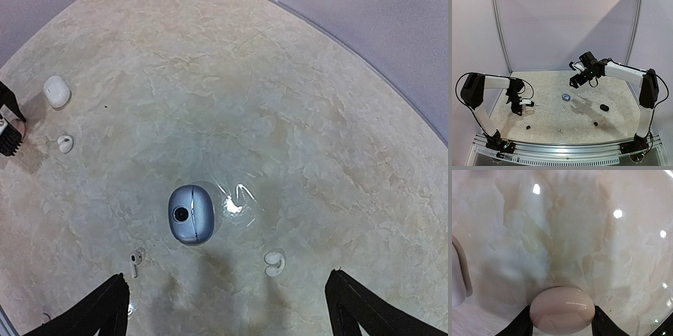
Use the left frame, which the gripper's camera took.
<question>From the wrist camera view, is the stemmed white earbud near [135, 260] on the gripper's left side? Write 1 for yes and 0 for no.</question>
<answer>1</answer>
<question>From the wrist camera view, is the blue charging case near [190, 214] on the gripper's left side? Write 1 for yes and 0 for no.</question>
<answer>1</answer>
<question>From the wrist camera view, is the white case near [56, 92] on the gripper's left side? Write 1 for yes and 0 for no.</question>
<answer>1</answer>
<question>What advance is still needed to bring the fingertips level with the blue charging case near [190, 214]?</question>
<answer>13.2 centimetres</answer>
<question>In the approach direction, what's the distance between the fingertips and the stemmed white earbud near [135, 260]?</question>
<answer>11.8 centimetres</answer>
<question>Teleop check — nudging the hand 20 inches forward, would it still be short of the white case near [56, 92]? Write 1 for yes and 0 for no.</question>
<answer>0</answer>
